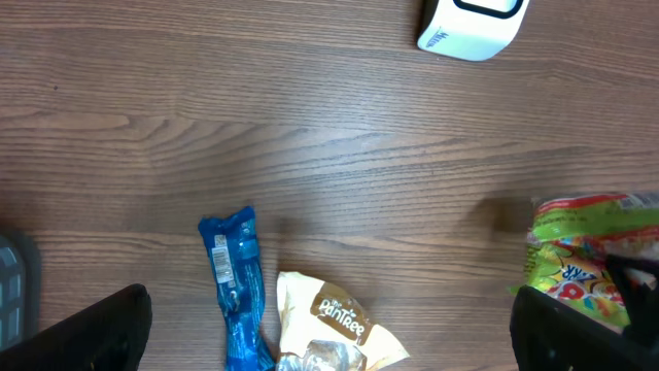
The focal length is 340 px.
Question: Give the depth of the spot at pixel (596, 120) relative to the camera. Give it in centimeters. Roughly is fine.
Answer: ~42cm

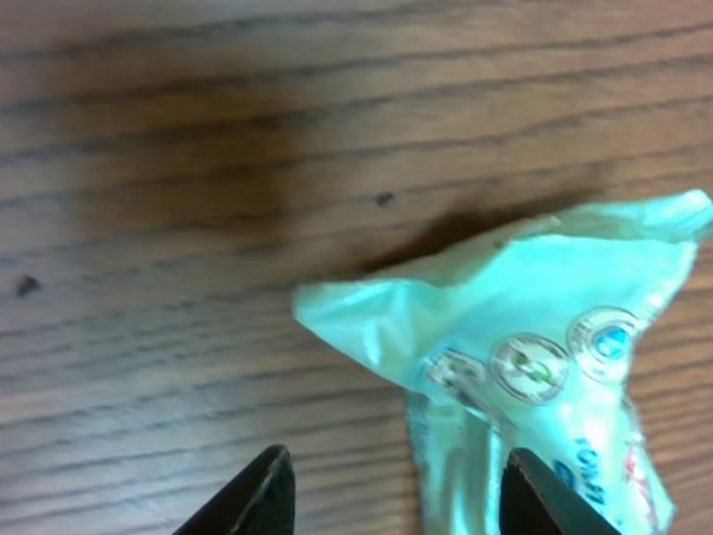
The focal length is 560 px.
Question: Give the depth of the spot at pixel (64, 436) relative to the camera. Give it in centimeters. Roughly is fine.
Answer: ~13cm

